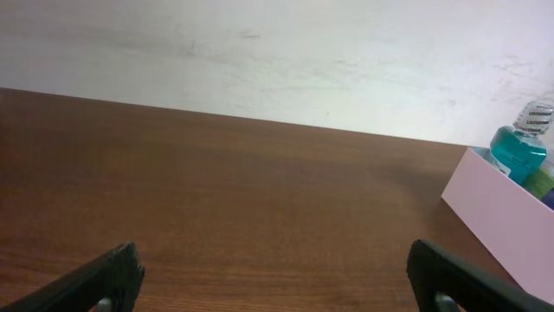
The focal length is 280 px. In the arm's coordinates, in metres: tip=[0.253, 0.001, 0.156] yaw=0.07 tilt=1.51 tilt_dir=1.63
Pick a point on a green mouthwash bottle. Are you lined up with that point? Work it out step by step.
Green mouthwash bottle: pixel (516, 156)
Where the gripper would land if it went straight down: below the image
Error right in the image ≈ 0.309 m
Error up in the image ≈ 0.237 m
Image right, in the arm's axes = (cos(yaw), sin(yaw)) = (cos(0.07), sin(0.07)) = (0.998, 0.070)
Image up, in the arm's axes = (-sin(yaw), cos(yaw)) = (-0.070, 0.998)
Move = error right × image right + error up × image up = 0.309 × (0.998, 0.070) + 0.237 × (-0.070, 0.998) = (0.292, 0.258) m
Goal = tip + move = (0.253, 0.001) + (0.292, 0.258) = (0.545, 0.259) m
Distance to move = √(0.292² + 0.258²) = 0.390 m
Lined up (within 0.02 m)? 0.390 ≥ 0.02, so no
